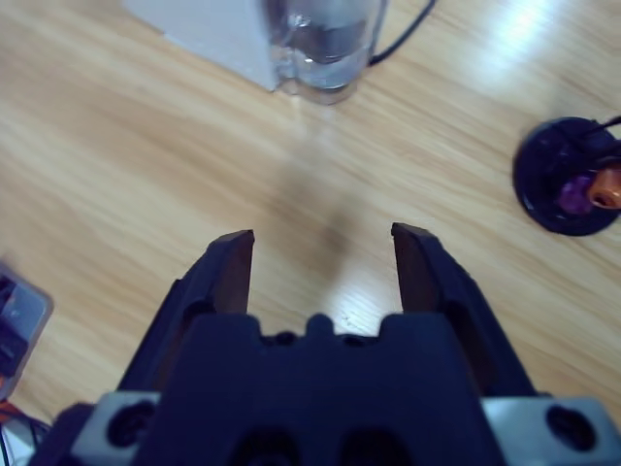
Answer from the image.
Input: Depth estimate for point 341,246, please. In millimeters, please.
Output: Around 265 mm.
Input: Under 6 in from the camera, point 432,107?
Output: No.
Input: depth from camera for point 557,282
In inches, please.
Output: Around 10.3 in.
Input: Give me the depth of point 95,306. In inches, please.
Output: Around 10.4 in.
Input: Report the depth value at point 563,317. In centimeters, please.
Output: Around 25.9 cm.
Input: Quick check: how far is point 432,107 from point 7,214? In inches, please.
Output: Around 16.6 in.
